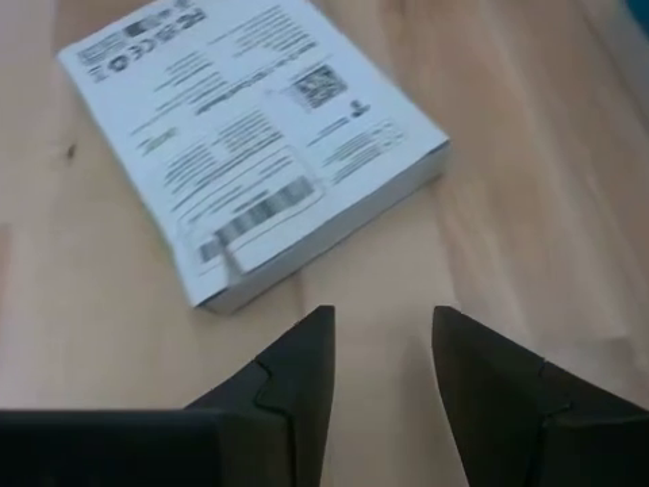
- Where along the depth axis is the spot at (198, 169), counting from the camera? Use meters. Number only.
= 0.135
- I want to know how far the packet at (248, 142) is from the camera. Use meters. Number only.
= 0.136
- Distance of the spot at (10, 126) from the lens? Use meters. Number only.
= 0.172
